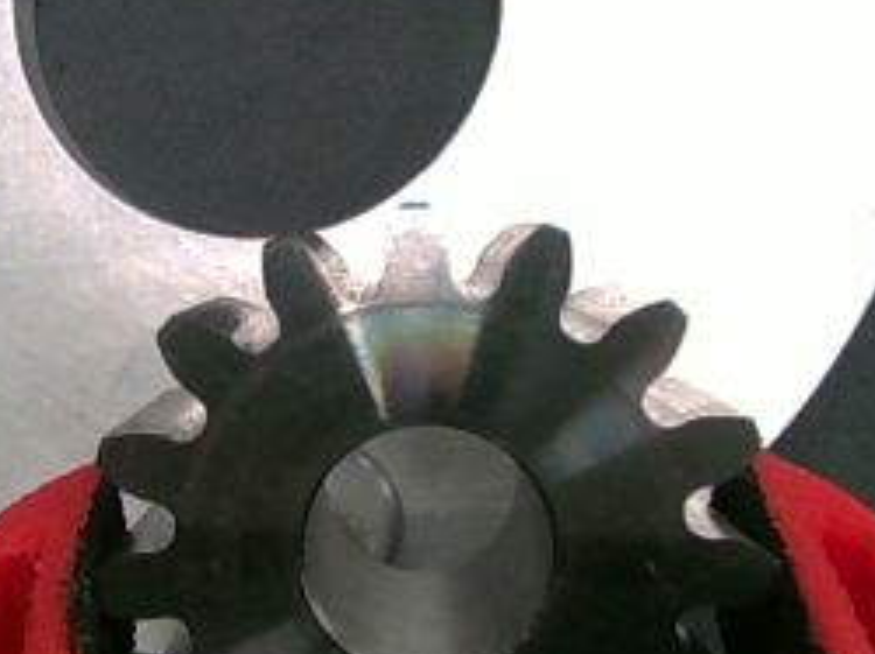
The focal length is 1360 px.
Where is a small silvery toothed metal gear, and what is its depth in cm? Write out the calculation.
Position in the image: (442, 561)
Edge pixels: (106, 570), (760, 550)
Size in pixels = √((760 - 106)² + (570 - 550)²) = 654 px
Physical size ≈ 4.0 cm
Distance = focal length × physical size / size in pixels = 1360 × 4.0 / 654 = 8.3 cm
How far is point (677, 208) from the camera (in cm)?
13.2
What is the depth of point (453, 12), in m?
0.143
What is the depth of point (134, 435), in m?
0.085
